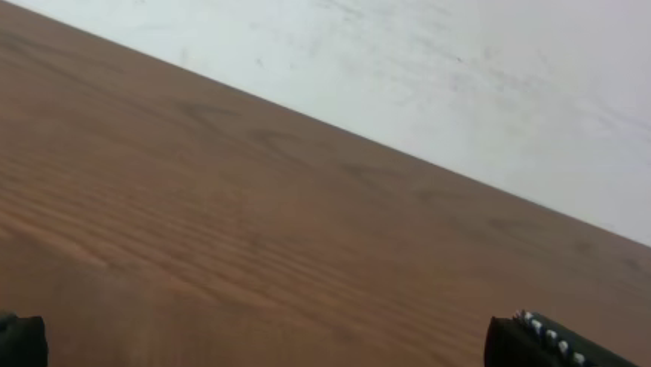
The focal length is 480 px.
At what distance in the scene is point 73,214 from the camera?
12.42 inches

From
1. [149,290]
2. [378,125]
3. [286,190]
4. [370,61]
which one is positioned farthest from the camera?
[378,125]

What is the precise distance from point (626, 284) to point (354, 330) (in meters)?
0.449

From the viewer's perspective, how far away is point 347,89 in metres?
0.615

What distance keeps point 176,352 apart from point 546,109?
561 mm

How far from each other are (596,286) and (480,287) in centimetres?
20.3

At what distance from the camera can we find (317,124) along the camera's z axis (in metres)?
0.624

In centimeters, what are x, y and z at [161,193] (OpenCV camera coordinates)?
(-13.2, 0.8, 37.5)

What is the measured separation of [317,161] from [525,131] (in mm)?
302

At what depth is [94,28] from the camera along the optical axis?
548 millimetres

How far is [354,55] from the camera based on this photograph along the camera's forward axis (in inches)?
23.27

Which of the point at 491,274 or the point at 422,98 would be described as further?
the point at 422,98

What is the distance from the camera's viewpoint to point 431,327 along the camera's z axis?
1.305 ft

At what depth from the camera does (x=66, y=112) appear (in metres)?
0.404

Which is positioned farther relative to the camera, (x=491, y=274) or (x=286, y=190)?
(x=491, y=274)

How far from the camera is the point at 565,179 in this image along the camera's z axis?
713mm

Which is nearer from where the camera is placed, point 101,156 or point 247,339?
point 247,339

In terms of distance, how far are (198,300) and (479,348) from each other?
0.762ft

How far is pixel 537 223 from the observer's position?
0.674 metres

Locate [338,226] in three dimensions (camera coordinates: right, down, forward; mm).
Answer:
(10, 40, 453)

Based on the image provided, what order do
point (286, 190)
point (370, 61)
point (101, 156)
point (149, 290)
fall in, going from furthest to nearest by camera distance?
point (370, 61) → point (286, 190) → point (101, 156) → point (149, 290)

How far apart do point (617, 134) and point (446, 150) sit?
222mm

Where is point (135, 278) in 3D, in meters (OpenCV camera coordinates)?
(-0.122, 0.061, 0.299)
